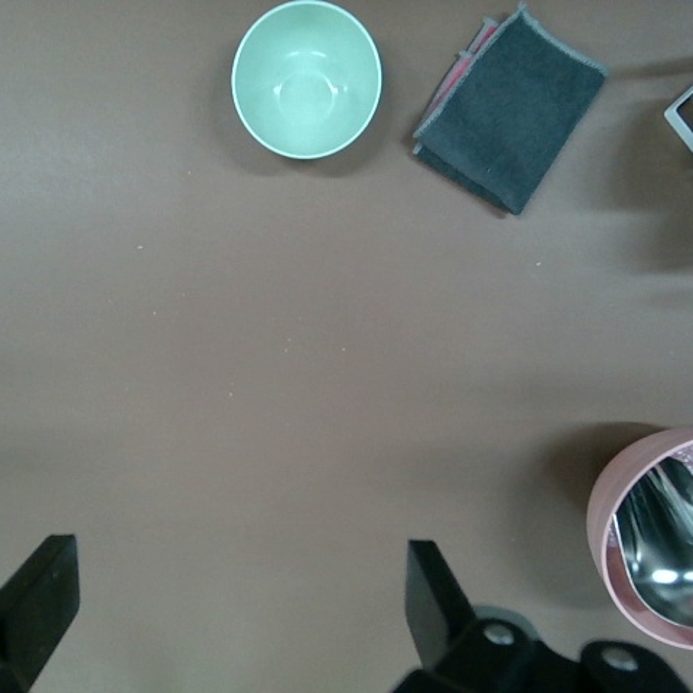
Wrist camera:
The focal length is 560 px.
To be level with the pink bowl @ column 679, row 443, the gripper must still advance 27.5 centimeters.
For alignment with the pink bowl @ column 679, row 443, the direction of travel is right.
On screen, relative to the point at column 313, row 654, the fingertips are higher.
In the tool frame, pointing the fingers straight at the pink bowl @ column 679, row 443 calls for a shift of 33.2 centimeters right and 5.0 centimeters down.
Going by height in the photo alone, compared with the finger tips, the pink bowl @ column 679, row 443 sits higher.
